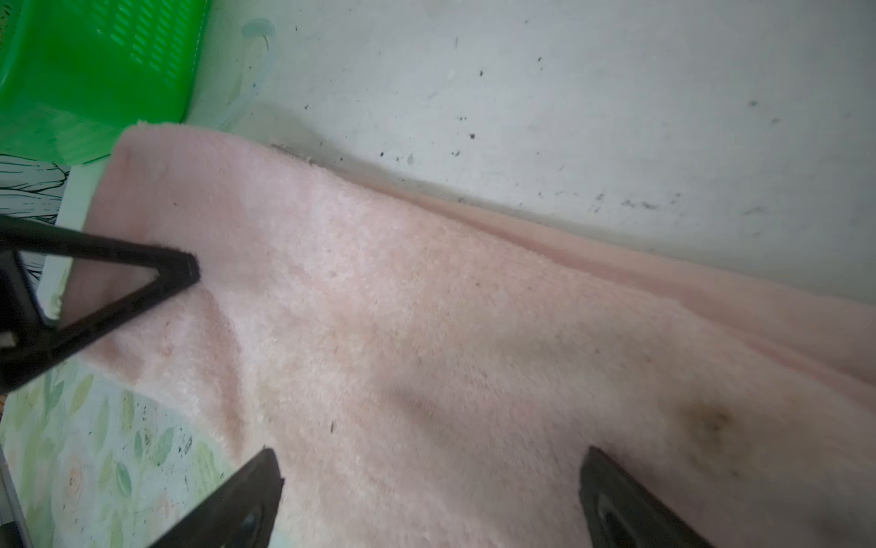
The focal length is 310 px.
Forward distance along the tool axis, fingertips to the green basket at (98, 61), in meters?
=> Approx. 0.212 m.
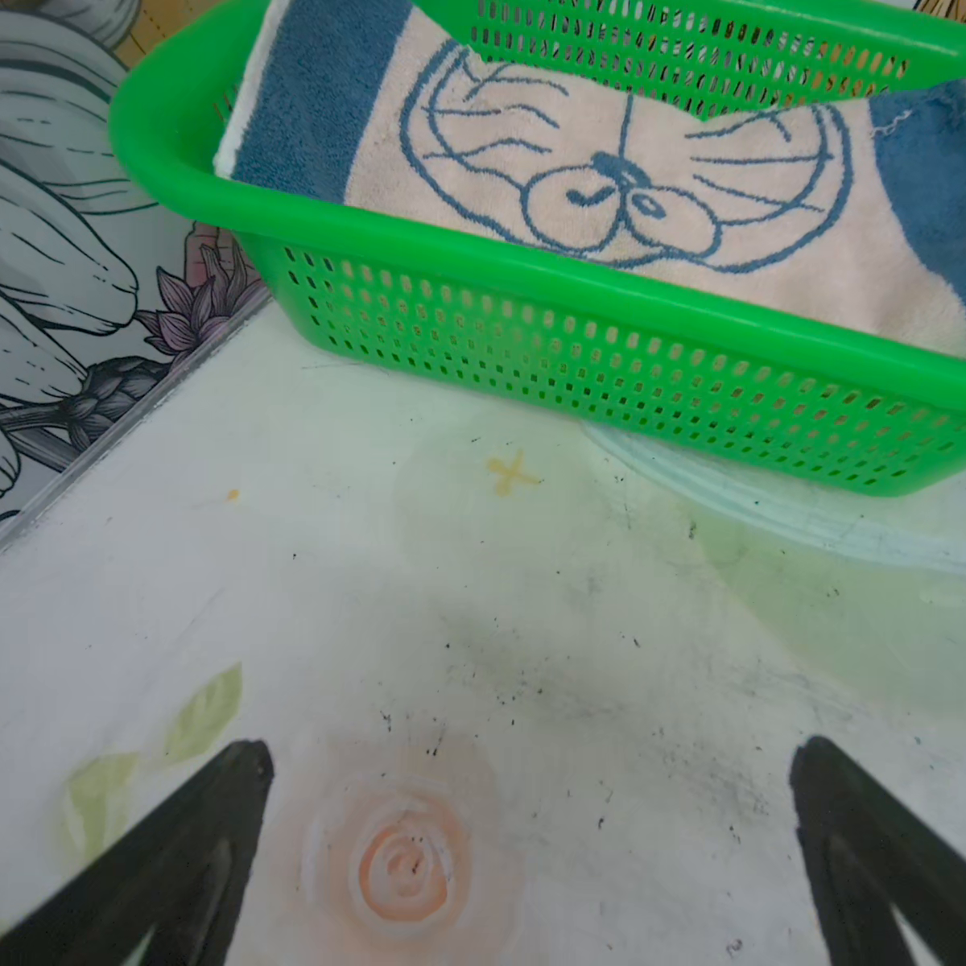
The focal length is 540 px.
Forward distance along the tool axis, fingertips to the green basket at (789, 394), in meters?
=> Approx. 0.110 m.
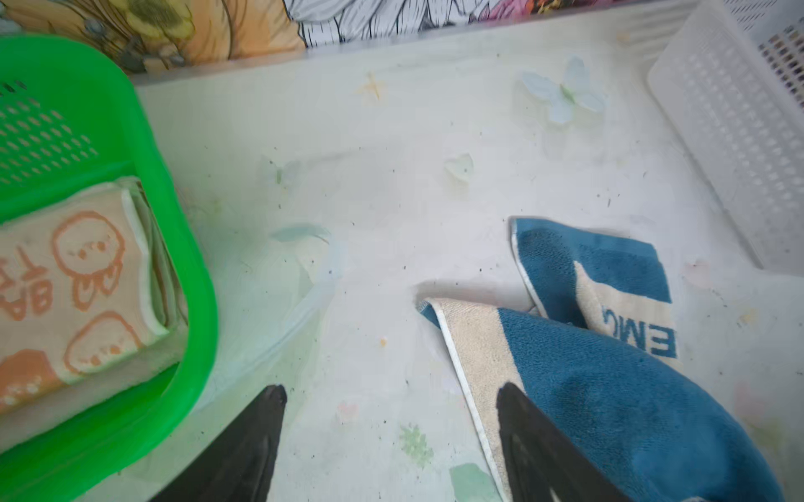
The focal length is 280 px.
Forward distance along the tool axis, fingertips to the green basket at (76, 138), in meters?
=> Approx. 0.188 m.
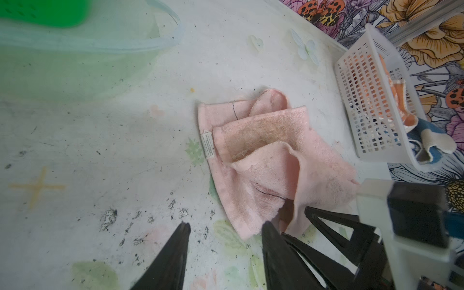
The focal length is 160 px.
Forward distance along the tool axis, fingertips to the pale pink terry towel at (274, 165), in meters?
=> Approx. 0.112 m.
